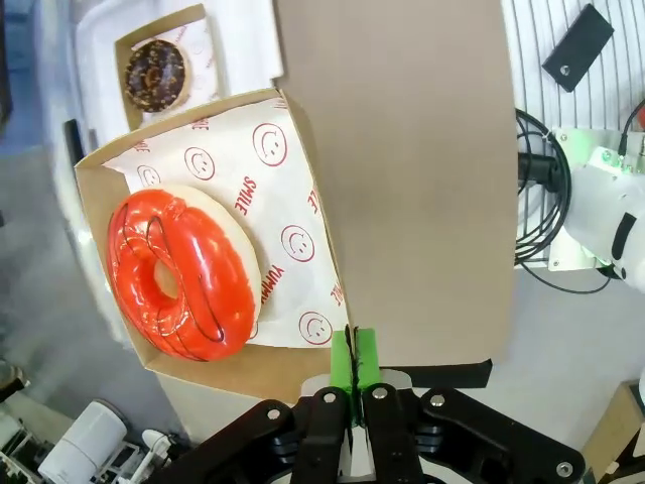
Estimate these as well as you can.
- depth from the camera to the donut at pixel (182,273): 146 millimeters
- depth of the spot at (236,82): 389 millimeters
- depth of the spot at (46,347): 2456 millimeters
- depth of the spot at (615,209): 354 millimeters
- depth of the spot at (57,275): 2002 millimeters
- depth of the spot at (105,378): 2326 millimeters
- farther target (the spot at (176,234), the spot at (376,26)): the spot at (376,26)
